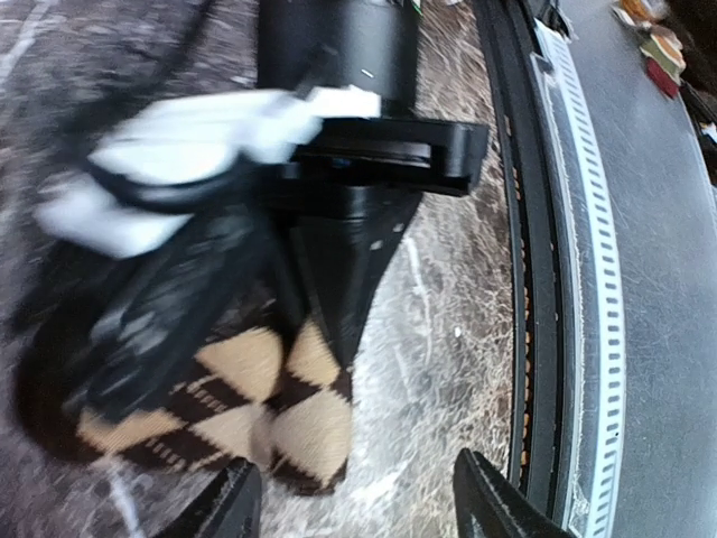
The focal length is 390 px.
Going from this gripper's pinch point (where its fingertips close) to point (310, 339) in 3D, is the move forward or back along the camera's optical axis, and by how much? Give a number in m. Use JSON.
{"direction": "forward", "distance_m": 0.050}

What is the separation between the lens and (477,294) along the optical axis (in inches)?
8.35

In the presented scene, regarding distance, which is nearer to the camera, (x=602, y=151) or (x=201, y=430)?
(x=201, y=430)

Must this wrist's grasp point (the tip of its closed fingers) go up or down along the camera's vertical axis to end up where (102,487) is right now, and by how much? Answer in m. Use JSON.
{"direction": "down", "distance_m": 0.043}

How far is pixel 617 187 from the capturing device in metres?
0.286

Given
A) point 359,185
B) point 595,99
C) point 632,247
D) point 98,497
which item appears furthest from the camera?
point 595,99

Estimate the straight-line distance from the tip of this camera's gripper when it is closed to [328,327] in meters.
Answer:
0.057

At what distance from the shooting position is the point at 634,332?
0.255 meters

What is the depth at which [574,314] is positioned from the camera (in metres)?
0.234

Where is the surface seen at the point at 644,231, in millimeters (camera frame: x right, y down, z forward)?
(281, -37, 290)

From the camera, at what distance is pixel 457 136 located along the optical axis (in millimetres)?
85

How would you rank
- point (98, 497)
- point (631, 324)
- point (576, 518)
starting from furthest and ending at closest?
point (631, 324) → point (576, 518) → point (98, 497)

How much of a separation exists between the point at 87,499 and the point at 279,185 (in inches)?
6.41

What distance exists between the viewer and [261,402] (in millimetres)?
153

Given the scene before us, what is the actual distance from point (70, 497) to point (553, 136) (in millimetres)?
389

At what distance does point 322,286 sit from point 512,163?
0.628 feet

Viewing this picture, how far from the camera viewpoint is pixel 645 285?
273mm

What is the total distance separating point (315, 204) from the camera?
10.4cm

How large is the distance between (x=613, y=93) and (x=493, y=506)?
456 millimetres

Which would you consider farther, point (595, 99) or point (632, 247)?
point (595, 99)

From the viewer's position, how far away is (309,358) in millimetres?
143

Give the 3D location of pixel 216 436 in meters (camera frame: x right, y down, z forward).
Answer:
(-0.056, 0.071, 0.147)

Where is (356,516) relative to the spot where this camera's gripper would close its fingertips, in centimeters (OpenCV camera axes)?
(0.1, 6.7, 7.1)

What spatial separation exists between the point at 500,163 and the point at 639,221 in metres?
0.178

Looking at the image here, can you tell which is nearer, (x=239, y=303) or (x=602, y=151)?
(x=239, y=303)

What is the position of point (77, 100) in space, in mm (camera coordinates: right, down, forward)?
(-148, -93, 159)

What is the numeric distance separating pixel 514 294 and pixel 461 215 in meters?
0.059
